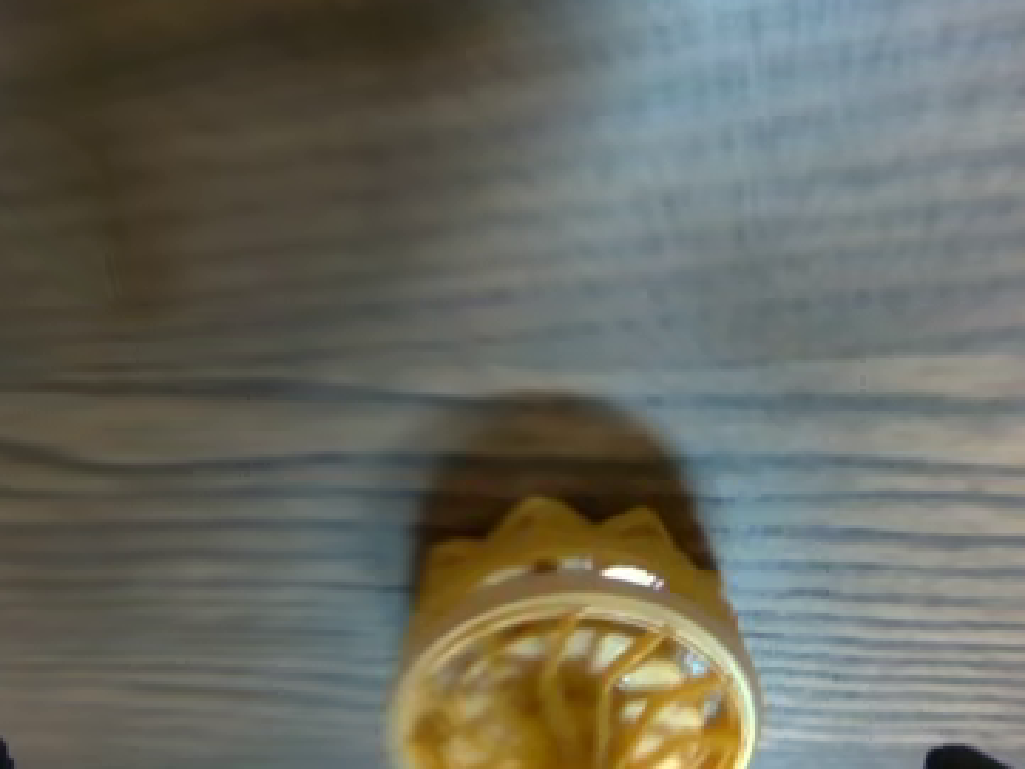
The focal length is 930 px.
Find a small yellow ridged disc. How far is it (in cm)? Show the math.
Position in the image: (574, 705)
Edge pixels: (404, 666), (755, 698)
Apparent size = √((755 − 404)² + (698 − 666)²) = 352 px
Physical size ≈ 4.7 cm
Distance = focal length × physical size ÷ apparent size = 930 × 4.7 ÷ 352 = 12.4 cm
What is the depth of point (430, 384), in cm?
12.8
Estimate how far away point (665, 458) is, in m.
0.132
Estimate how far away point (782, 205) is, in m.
0.114
